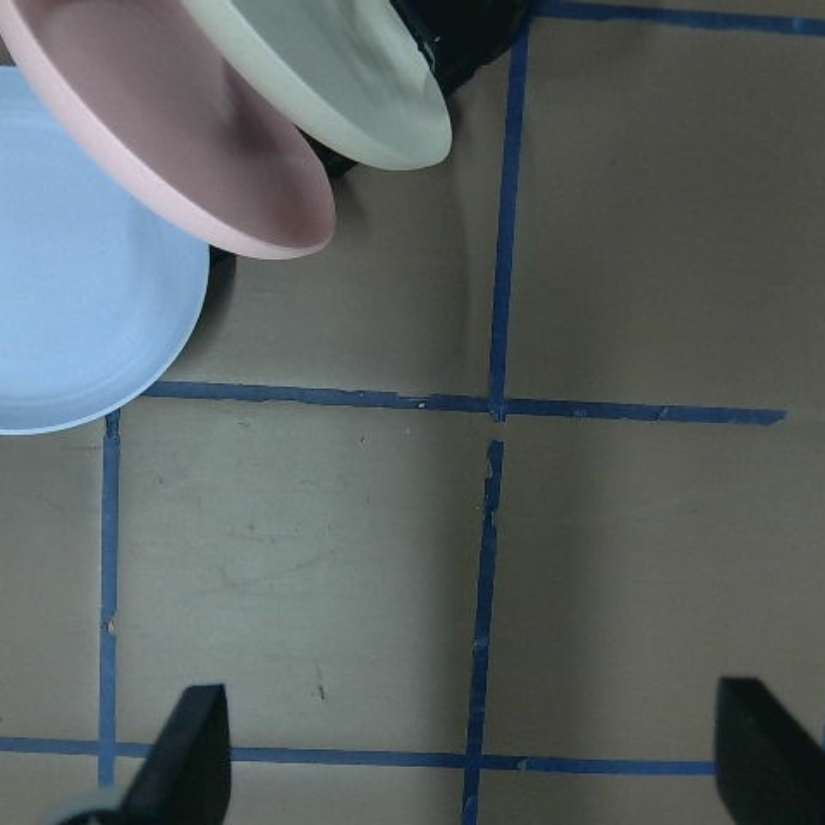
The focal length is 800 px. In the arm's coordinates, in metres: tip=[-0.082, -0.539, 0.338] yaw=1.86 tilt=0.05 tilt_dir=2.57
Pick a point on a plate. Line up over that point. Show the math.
Plate: at (23, 296)
Spot straight below the gripper: (405, 463)
Offset right in the picture ≈ -0.223 m
Offset up in the picture ≈ 0.110 m
Picture right, in the arm's axes = (cos(yaw), sin(yaw)) = (cos(1.86), sin(1.86)) = (-0.285, 0.958)
Picture up, in the arm's axes = (-sin(yaw), cos(yaw)) = (-0.958, -0.285)
Move = offset right * picture right + offset up * picture up = -0.223 * (-0.285, 0.958) + 0.110 * (-0.958, -0.285) = (-0.042, -0.245) m
Target = tip + move = (-0.082, -0.539) + (-0.042, -0.245) = (-0.124, -0.784) m
Distance to move = sqrt((-0.042)^2 + (-0.245)^2) = 0.249 m
Lined up before moving (within 0.02 m)? 0.249 >= 0.02, so no
